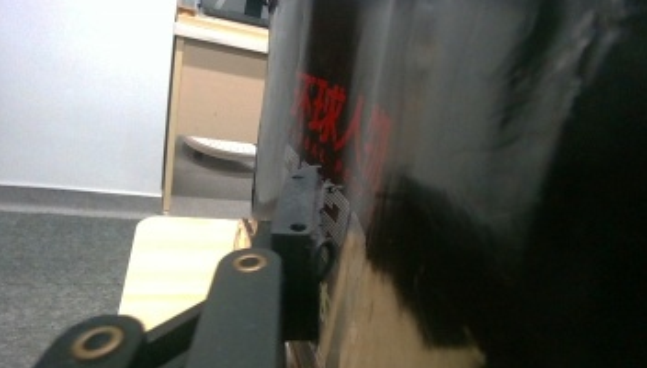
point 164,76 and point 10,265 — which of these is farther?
point 164,76

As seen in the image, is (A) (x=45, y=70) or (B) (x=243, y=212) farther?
(B) (x=243, y=212)

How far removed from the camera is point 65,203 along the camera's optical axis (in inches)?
59.07

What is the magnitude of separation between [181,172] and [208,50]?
2.370ft

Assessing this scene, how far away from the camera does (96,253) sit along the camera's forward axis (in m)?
1.337

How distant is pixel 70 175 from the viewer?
4.833 feet

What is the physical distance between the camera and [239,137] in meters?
1.578

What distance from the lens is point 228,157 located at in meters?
2.047

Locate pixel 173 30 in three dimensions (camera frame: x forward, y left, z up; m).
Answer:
(1.337, 0.507, 0.520)

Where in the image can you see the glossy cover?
(447, 157)

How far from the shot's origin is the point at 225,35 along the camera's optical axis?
138.4 cm

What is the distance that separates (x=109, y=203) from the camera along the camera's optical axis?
1.544 meters

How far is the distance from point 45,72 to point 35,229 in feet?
1.749

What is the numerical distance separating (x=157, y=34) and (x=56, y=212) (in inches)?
30.19

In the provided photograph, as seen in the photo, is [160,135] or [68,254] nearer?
[68,254]

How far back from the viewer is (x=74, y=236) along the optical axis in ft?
4.554

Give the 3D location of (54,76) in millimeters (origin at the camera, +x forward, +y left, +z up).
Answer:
(1312, 895, 358)

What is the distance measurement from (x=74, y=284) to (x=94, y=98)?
2.052 feet
